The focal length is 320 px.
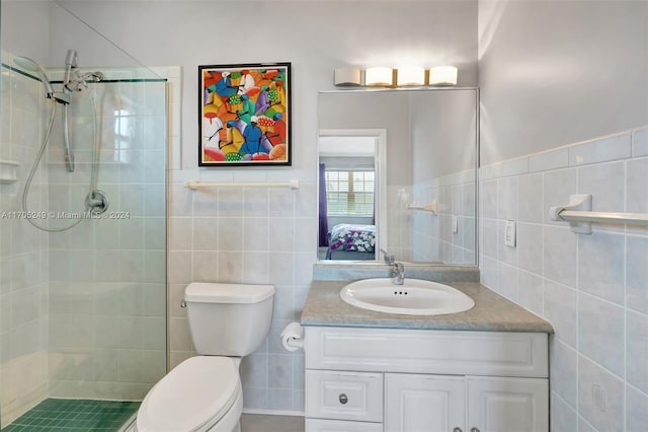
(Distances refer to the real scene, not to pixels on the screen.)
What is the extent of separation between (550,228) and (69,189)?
200cm

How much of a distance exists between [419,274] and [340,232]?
0.48 m

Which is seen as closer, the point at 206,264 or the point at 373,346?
the point at 373,346

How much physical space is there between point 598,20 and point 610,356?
3.03 feet

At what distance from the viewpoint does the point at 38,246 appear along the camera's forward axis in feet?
4.66

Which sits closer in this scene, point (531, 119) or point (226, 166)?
point (531, 119)

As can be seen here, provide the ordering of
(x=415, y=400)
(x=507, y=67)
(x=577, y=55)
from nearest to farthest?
(x=577, y=55) < (x=415, y=400) < (x=507, y=67)

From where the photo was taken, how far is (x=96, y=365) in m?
1.57

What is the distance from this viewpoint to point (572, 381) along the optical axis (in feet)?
3.26

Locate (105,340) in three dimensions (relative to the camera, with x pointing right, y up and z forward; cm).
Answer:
(-111, -63, 161)

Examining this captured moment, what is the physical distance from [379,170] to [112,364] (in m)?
1.73

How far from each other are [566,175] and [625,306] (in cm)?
42

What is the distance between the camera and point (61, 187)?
1.44 metres

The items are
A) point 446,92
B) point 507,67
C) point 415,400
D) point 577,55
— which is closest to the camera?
point 577,55

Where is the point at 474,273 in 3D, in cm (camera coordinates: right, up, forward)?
(79, -30, 167)

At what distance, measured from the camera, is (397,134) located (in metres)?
1.74

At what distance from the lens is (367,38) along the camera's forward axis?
1754mm

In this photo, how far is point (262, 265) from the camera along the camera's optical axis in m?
1.82

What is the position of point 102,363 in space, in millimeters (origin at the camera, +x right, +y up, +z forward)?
(-1113, -741, 1596)

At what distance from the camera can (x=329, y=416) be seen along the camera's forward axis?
117cm

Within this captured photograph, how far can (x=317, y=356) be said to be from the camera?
1.18 meters

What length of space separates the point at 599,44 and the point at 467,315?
0.93 metres

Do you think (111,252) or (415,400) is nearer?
(415,400)
